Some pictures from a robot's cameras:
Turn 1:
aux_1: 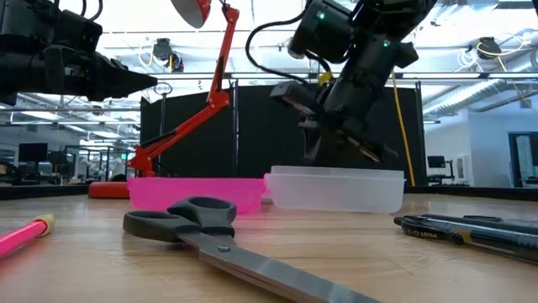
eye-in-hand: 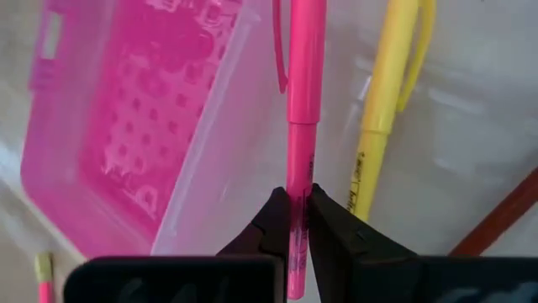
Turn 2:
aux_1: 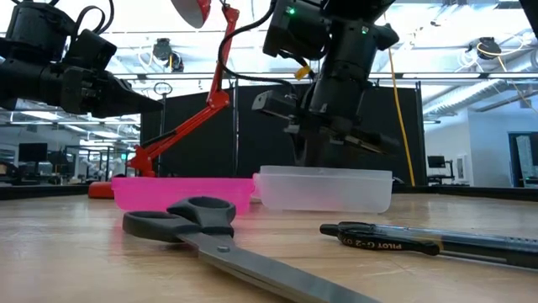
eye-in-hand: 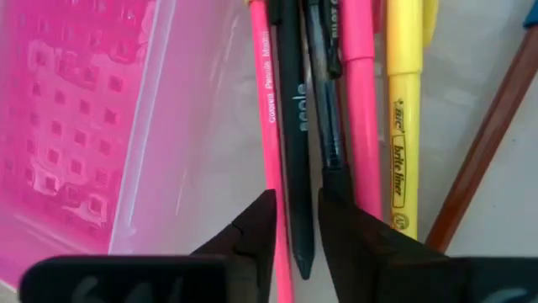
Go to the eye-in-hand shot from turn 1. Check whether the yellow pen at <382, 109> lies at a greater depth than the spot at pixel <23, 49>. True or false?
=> false
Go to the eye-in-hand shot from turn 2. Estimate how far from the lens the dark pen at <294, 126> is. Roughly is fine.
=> It's about 10 centimeters away.
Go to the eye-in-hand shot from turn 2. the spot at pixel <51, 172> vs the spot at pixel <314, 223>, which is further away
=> The spot at pixel <51, 172> is further away.
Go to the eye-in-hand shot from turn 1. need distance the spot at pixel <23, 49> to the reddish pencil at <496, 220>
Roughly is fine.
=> 32 centimeters or so.
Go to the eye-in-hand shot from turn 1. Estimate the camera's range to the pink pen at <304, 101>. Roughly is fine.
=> Somewhere near 9 centimeters.
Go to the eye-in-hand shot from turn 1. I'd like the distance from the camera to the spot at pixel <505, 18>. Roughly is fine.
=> I'd say 9 centimeters.
